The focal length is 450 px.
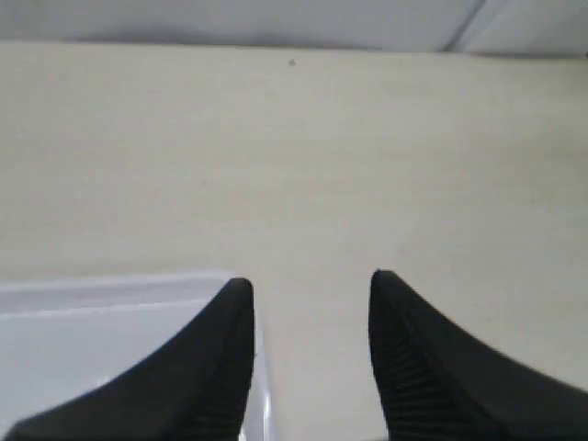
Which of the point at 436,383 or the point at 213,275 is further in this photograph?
the point at 213,275

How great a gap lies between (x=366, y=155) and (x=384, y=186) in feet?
0.123

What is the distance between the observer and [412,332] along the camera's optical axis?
84mm

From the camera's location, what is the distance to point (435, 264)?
1.209 ft

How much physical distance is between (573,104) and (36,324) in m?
0.569

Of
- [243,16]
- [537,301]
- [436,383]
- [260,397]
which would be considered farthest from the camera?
[243,16]

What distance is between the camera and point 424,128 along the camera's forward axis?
460mm

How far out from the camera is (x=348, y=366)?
310mm

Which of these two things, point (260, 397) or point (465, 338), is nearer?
point (465, 338)

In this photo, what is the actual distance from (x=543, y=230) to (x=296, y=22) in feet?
0.999

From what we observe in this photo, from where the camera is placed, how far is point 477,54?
541 mm

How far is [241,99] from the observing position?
0.439m

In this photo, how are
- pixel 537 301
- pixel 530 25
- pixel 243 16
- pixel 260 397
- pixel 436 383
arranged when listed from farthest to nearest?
pixel 530 25 > pixel 243 16 > pixel 537 301 > pixel 260 397 > pixel 436 383

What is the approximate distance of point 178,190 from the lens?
0.367 meters

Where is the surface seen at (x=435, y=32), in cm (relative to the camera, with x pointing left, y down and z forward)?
(-15.6, -18.7, 50.2)

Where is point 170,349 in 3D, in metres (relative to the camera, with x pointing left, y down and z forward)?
(0.021, 0.026, 0.079)

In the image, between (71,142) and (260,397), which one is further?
(71,142)

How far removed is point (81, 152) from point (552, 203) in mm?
422

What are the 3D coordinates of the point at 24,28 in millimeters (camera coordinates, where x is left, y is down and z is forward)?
(238, -155, 405)

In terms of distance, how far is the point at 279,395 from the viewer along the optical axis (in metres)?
0.291

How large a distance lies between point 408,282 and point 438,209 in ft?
0.273

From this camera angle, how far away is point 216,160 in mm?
391

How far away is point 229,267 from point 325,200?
0.103 m
